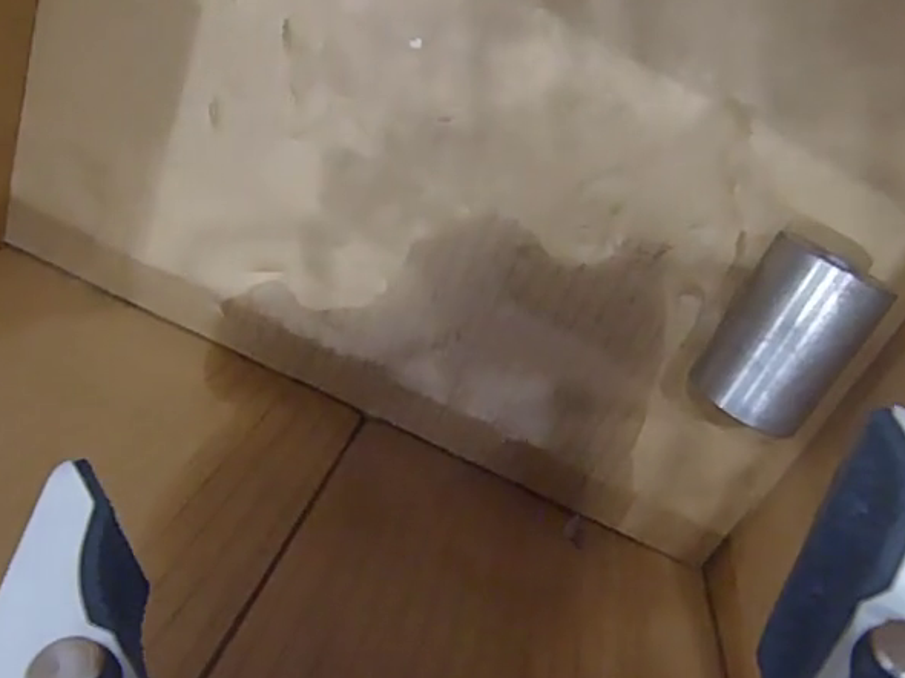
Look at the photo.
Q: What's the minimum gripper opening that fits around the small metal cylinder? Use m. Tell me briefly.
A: Around 0.040 m, I'd say.
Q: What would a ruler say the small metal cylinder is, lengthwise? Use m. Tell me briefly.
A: close to 0.063 m
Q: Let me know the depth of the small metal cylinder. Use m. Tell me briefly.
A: Somewhere near 0.223 m.
